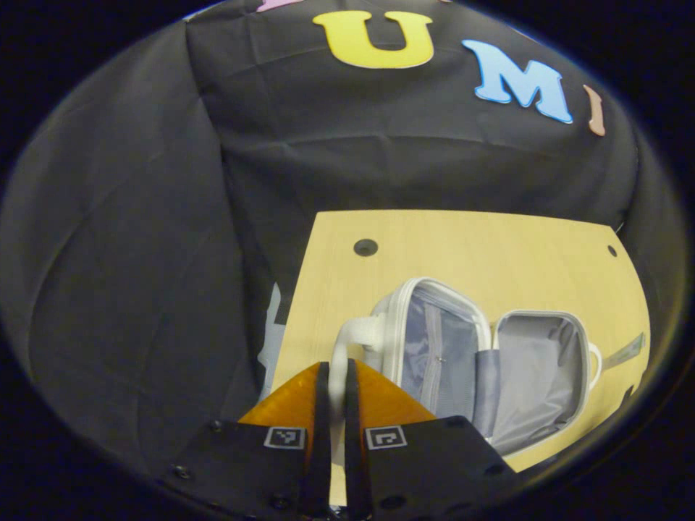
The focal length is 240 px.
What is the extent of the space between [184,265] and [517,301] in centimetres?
100.8

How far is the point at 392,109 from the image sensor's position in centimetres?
60.7

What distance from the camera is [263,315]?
4.068 ft

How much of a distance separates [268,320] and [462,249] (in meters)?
1.142

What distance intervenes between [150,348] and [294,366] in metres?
0.489

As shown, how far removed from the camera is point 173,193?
1.914ft

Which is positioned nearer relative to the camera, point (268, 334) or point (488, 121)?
point (488, 121)

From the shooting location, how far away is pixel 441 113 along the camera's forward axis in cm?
58.0

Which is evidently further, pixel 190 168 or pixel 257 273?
pixel 257 273

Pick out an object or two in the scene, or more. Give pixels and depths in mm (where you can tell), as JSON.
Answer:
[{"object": "wooden table", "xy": [489, 246], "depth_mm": 567}, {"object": "lid", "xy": [435, 347]}, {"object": "skin care tube", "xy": [623, 352]}, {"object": "white suitcase", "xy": [536, 376]}]

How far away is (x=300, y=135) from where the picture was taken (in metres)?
0.724

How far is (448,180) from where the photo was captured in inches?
30.49

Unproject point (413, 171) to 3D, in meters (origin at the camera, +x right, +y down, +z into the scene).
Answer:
(0.244, -0.374, 0.774)

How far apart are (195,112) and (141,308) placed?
2.700 feet

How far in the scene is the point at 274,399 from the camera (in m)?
0.087

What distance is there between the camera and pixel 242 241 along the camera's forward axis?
3.455ft

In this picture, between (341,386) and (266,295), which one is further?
(266,295)

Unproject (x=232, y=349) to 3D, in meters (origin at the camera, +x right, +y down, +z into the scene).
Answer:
(-0.525, 0.463, 0.892)
